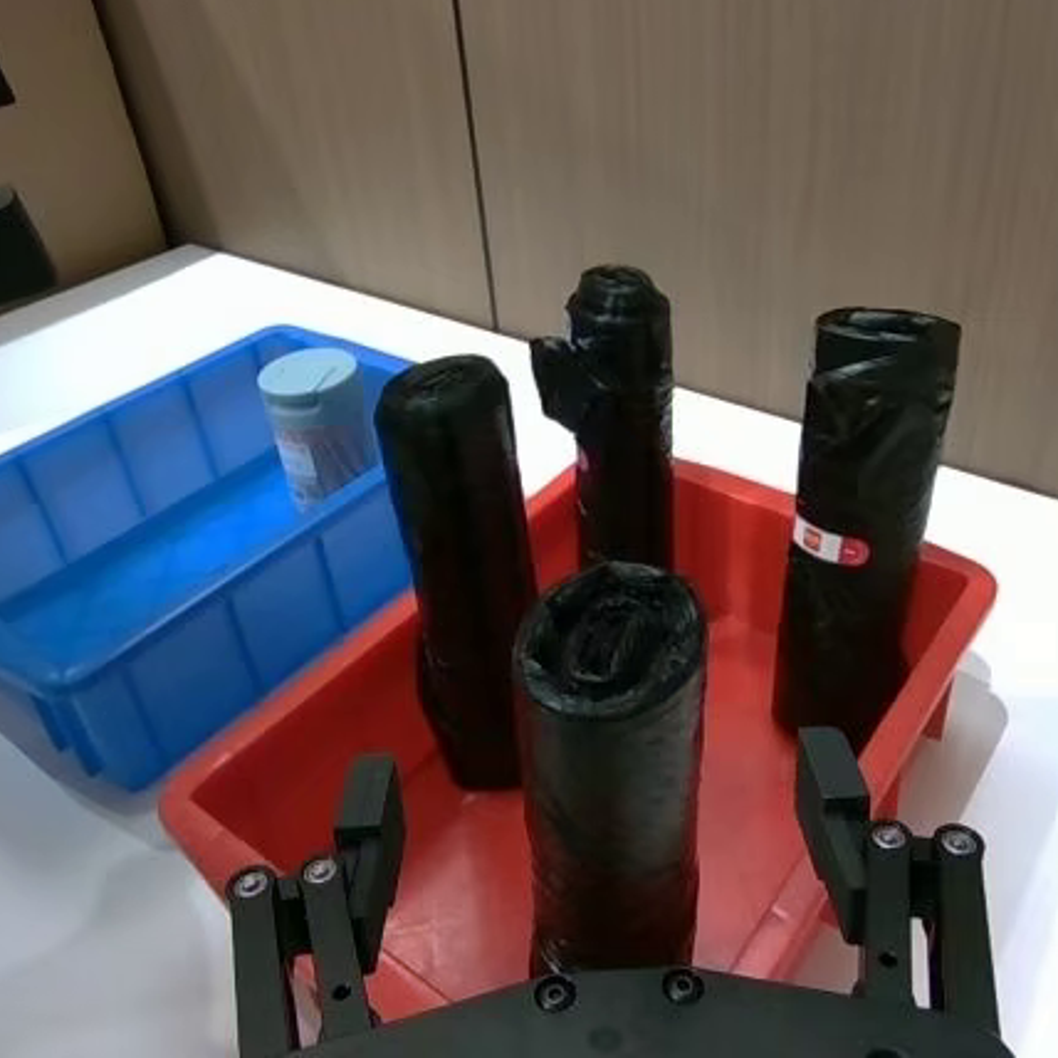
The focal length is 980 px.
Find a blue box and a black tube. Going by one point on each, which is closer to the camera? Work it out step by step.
Blue box: at (60, 587), depth ≈ 47.8 cm
Black tube: at (609, 737), depth ≈ 18.7 cm
Depths: 18.7 < 47.8
Closer to the camera: black tube
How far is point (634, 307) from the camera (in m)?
0.349
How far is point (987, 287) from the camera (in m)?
0.470
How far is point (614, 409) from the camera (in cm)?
36.3
